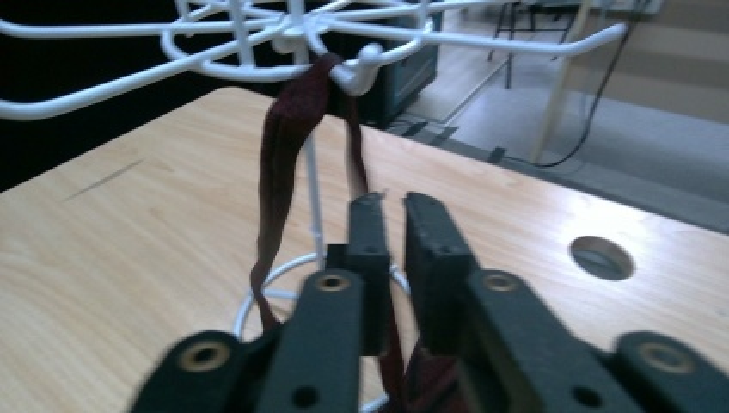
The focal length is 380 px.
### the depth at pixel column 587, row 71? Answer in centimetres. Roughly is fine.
Roughly 128 cm

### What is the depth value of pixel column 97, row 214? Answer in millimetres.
Roughly 367 mm

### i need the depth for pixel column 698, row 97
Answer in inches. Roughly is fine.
Roughly 46 in

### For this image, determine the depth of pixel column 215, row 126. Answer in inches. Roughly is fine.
Roughly 19 in

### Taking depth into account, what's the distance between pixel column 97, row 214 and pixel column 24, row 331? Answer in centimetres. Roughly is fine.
Roughly 13 cm

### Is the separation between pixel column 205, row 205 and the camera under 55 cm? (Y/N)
Y

